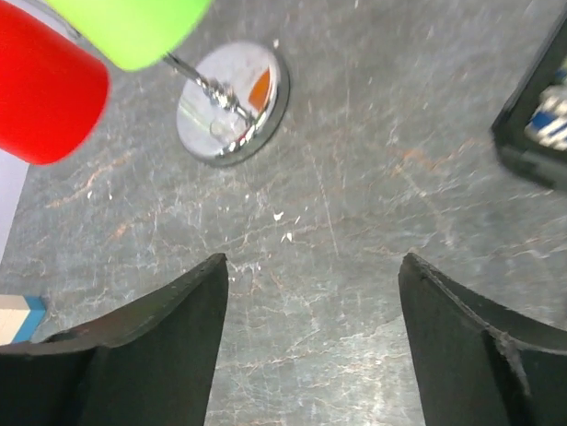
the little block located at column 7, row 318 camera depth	20.3 in
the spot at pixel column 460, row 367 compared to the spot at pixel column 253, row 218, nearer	The spot at pixel column 460, row 367
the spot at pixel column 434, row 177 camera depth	12.3 in
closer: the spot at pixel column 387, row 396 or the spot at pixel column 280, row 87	The spot at pixel column 387, row 396
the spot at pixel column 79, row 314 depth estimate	20.0 in
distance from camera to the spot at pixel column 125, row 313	3.7 in
